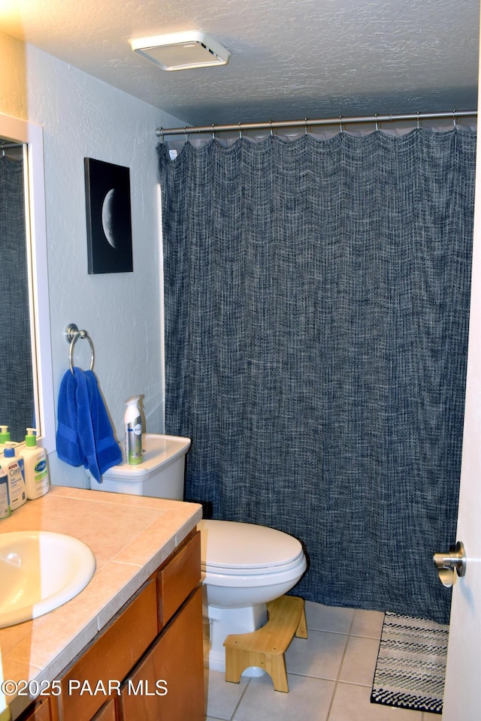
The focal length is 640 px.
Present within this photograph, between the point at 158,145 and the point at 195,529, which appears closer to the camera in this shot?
the point at 195,529

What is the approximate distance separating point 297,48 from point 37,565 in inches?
62.9

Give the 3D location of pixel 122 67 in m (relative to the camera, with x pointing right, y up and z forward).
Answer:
(-0.38, 0.96, 2.10)

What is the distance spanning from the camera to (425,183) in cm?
242

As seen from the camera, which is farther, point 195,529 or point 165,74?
point 165,74

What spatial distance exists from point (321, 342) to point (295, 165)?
2.33ft

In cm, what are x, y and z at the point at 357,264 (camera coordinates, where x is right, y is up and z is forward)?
(46, 38, 253)

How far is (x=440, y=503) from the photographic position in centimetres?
256

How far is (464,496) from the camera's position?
122 centimetres

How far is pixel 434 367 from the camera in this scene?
8.20ft

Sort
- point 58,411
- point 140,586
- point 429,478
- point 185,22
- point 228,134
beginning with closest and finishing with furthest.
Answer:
point 140,586
point 185,22
point 58,411
point 429,478
point 228,134

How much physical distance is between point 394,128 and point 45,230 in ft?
5.99

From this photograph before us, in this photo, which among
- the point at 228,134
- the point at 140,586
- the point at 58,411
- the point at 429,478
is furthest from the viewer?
the point at 228,134

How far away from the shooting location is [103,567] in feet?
4.72

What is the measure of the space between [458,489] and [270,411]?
0.80m

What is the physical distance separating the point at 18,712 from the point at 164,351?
73.8 inches

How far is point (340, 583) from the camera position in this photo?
2.74 m

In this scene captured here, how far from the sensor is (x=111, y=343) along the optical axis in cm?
242

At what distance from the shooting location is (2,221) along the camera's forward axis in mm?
1779

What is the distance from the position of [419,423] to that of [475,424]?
1.45 meters

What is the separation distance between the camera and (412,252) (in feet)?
8.12

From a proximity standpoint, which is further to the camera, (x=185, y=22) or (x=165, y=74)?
(x=165, y=74)

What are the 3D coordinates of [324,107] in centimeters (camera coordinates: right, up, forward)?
(34, 103, 262)
